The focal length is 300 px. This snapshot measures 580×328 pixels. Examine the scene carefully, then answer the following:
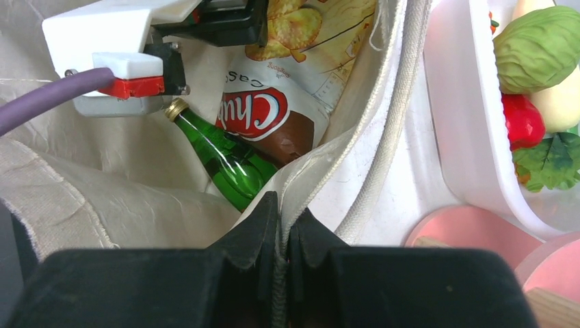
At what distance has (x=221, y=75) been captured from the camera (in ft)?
1.242

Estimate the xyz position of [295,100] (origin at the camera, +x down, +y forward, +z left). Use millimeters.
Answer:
(-63, 298, -8)

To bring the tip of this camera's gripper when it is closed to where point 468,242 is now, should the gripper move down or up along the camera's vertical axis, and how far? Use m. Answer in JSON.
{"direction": "down", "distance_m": 0.090}

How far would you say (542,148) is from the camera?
408 millimetres

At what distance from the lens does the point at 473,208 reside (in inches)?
16.07

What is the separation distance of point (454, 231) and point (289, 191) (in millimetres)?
366

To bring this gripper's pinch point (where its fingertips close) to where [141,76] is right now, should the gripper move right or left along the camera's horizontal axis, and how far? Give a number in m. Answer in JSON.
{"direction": "left", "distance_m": 0.059}

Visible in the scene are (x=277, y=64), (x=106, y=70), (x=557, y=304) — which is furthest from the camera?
(x=277, y=64)

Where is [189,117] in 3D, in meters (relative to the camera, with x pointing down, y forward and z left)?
(-0.053, 0.345, 0.115)

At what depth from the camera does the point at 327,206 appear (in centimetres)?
41.3

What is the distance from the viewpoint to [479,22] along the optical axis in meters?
0.282

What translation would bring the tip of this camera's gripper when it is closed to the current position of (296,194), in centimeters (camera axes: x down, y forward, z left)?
(-0.6, -2.8, -0.7)

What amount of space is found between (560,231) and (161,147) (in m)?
0.432

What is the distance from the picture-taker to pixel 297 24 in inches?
11.33

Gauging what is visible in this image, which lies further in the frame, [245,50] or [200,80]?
[200,80]

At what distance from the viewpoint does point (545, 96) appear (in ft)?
1.247

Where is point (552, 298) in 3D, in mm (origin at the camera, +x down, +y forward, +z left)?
(100, 217, -196)

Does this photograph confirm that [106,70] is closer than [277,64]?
Yes

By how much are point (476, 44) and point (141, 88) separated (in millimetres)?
303

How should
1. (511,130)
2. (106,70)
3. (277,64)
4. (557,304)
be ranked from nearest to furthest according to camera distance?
(106,70) < (557,304) < (277,64) < (511,130)

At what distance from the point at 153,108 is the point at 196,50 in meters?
0.259

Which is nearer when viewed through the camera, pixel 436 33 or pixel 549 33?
pixel 549 33

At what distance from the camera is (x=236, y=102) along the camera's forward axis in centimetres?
30.4

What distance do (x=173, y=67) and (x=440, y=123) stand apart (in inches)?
14.70

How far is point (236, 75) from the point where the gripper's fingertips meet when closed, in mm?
199

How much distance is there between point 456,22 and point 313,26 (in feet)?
0.563

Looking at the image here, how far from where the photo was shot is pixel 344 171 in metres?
0.416
